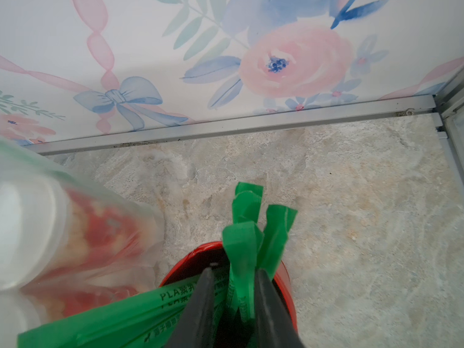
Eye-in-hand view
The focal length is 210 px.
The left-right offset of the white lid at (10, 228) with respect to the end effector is 173 millimetres left.
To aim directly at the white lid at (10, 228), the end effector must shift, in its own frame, down.
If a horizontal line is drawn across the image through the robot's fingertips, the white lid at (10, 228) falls above it.
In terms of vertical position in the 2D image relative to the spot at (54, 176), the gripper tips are further down.
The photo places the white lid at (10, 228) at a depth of 157 millimetres.
